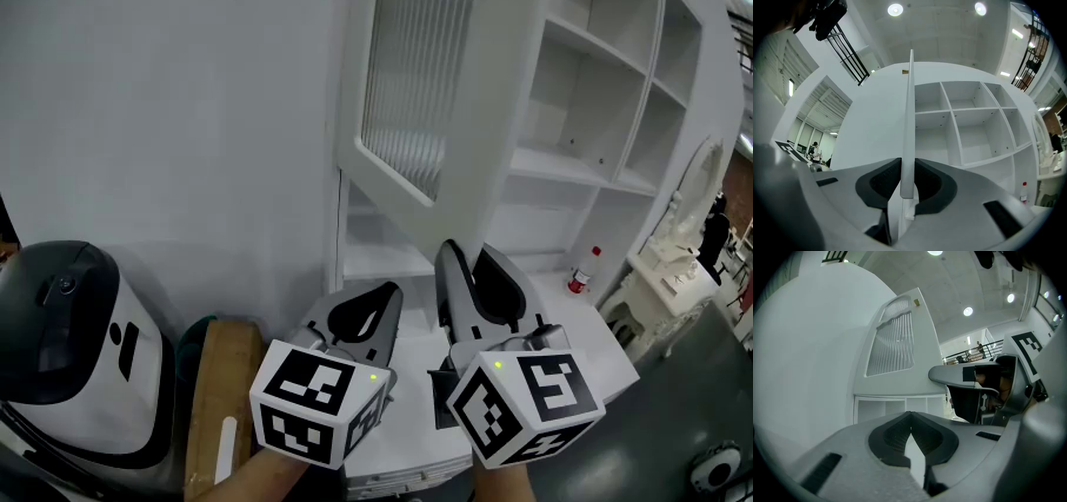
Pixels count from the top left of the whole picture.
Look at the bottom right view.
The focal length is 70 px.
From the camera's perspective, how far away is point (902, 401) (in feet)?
1.43

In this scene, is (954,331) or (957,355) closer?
(954,331)

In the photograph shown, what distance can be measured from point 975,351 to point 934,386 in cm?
569.5

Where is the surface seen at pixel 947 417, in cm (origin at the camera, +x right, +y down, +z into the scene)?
(79.9, 90.2, 136.7)

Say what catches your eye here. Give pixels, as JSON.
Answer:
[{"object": "ribbed panel", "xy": [893, 343]}]

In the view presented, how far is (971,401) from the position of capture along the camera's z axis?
9.6cm

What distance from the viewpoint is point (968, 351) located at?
3.97 m

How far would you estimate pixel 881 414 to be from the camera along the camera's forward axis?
1.648 ft

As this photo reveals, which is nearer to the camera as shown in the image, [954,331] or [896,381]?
[896,381]

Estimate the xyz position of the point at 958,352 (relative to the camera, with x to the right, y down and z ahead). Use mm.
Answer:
(3526, -1677, 4758)

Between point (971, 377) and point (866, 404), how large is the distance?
55.7 centimetres

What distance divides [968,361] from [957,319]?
263.8 cm

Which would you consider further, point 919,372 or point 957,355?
point 957,355

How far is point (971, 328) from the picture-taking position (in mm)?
3391

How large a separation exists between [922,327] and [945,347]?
5547 mm

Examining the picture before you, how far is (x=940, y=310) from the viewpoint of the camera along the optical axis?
10.421 feet

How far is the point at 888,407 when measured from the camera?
522 millimetres

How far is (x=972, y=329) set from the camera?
3.40 m
